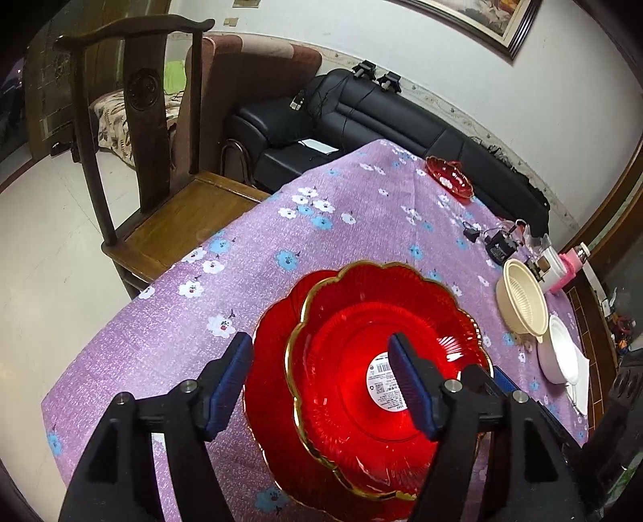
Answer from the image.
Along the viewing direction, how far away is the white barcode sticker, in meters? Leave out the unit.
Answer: 0.149
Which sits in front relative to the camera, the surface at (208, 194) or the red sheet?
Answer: no red sheet visible
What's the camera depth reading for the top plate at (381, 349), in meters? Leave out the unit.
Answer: 0.162
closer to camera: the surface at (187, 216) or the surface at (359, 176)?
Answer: surface at (359, 176)
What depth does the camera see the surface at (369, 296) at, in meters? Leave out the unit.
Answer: 0.174
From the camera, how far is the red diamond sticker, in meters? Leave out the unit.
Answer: no red diamond sticker in this image
